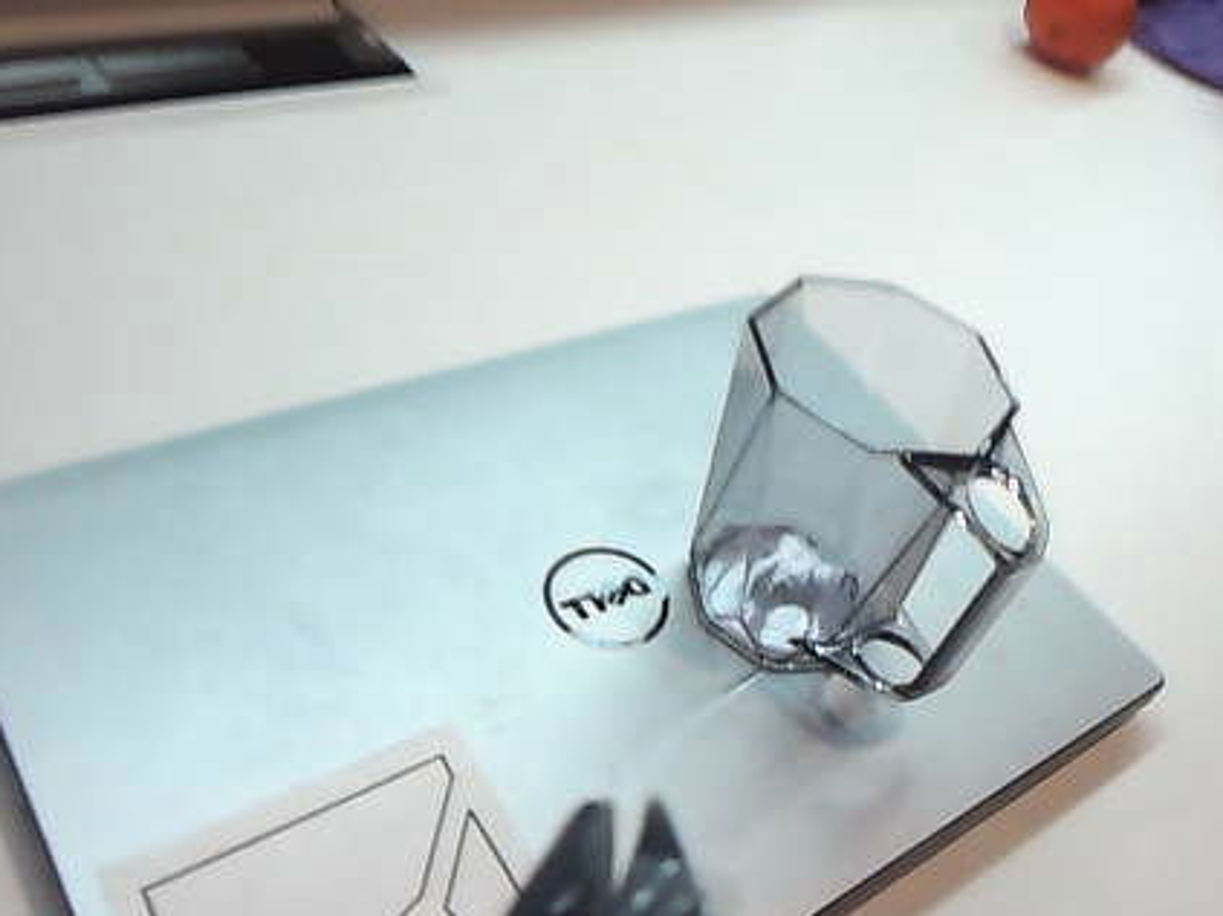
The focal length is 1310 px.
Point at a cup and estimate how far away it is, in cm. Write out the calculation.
Location: (886, 382)
Opposite edges: (839, 671), (924, 302)
Size in the image = sqrt((924 - 839)^2 + (671 - 302)^2) = 379 px
True size: about 11.5 cm
Depth = focal length * true size / size in the image = 1310 * 11.5 / 379 = 39.7 cm
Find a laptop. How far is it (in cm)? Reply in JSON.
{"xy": [203, 619], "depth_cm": 36.6}
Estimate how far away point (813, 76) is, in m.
0.81
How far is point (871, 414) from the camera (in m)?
0.40
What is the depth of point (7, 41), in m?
0.60
